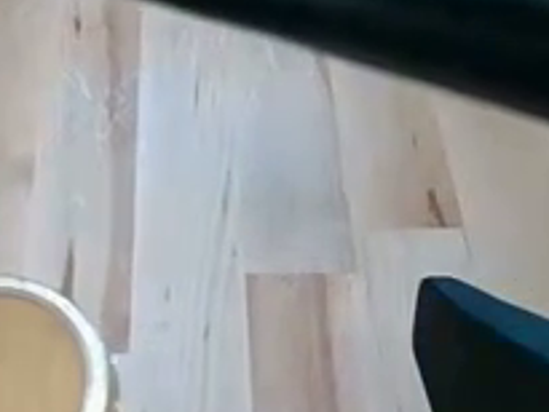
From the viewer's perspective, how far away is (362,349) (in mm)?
334

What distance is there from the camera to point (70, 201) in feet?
1.181

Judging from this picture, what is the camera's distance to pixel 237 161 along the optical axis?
379 millimetres

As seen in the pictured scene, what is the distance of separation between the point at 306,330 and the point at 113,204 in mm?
95

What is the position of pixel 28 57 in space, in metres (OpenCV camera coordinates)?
(-0.119, -0.072, 0.406)

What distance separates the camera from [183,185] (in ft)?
1.211

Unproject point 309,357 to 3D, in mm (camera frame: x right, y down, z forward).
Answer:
(11, 55, 330)

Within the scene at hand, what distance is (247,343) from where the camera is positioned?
33.0 cm

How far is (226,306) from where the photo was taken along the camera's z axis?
13.32 inches

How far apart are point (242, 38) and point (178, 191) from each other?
0.315 feet

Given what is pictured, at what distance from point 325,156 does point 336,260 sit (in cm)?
5.2

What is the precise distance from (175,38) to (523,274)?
187mm

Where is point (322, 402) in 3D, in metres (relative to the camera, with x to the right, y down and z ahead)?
(0.015, 0.070, 0.320)

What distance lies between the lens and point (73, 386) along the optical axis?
0.199 metres

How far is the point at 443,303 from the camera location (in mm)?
105

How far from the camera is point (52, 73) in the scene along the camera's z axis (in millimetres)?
400

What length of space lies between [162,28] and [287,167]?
102mm
